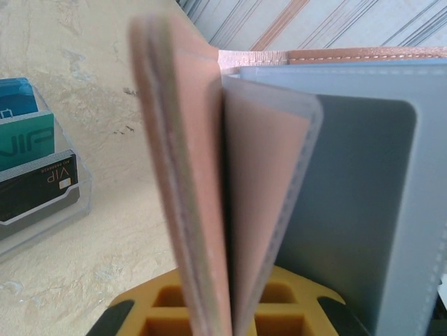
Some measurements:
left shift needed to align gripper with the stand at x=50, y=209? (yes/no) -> yes
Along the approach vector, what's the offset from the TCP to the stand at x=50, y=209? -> approx. 13.4 centimeters
